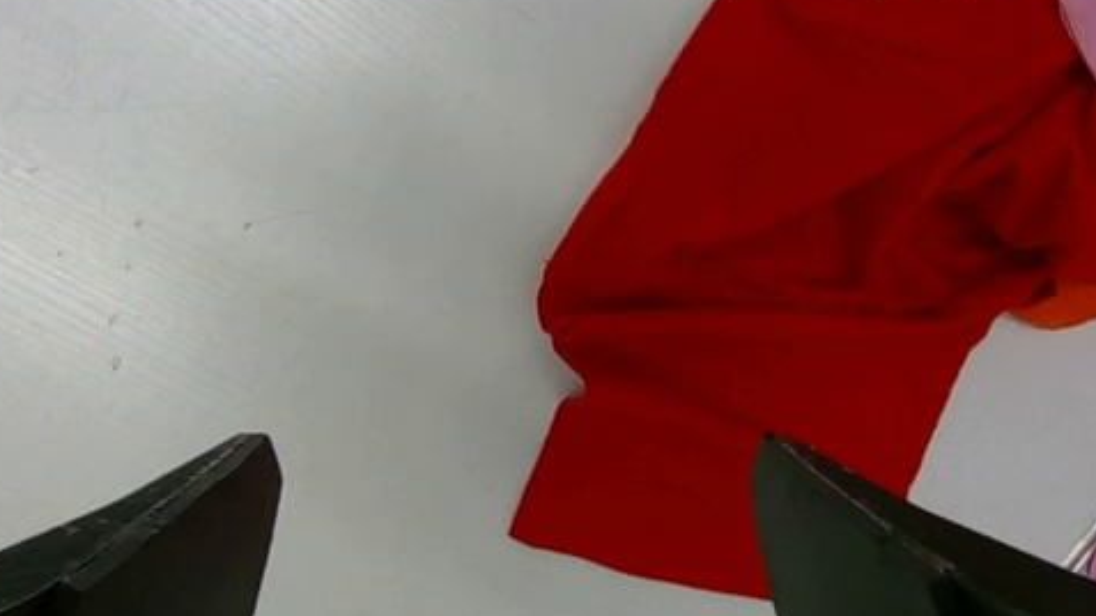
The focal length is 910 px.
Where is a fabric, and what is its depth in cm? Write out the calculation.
Location: (862, 173)
Edges: (517, 514), (1059, 10)
Size in pixels = sqrt((1059 - 517)**2 + (514 - 10)**2) = 740 px
Physical size ~ 26.2 cm
Depth = focal length * physical size / size in pixels = 910 * 26.2 / 740 = 32.2 cm
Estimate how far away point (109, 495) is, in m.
0.330
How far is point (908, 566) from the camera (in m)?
0.089
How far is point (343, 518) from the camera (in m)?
0.349
